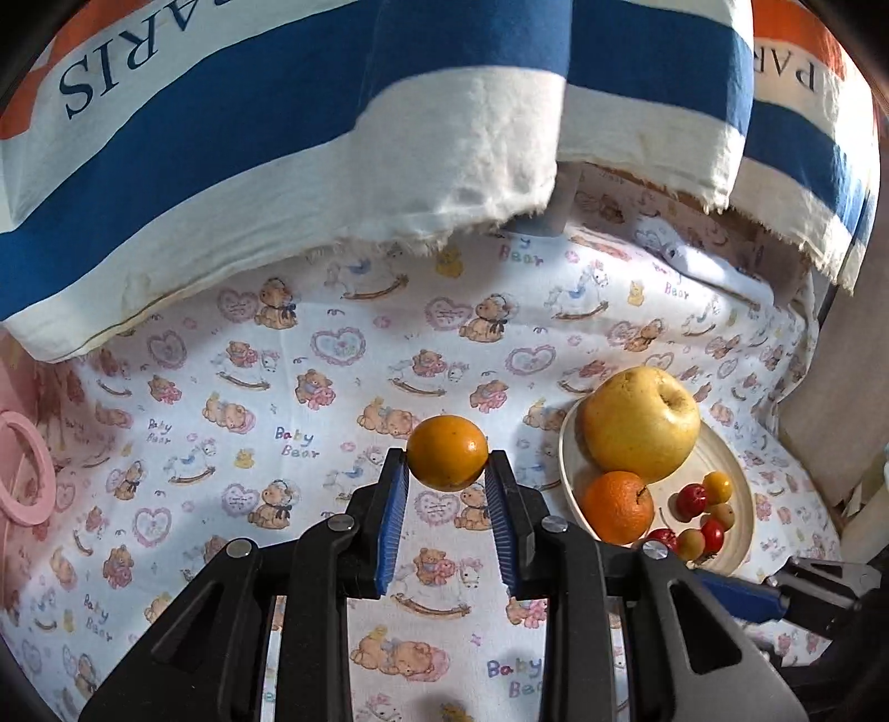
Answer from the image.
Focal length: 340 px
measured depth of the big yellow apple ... 19.2 cm
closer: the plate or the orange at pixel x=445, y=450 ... The orange
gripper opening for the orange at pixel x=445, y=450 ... 2.7 cm
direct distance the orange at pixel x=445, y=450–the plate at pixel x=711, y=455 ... 29.5 cm
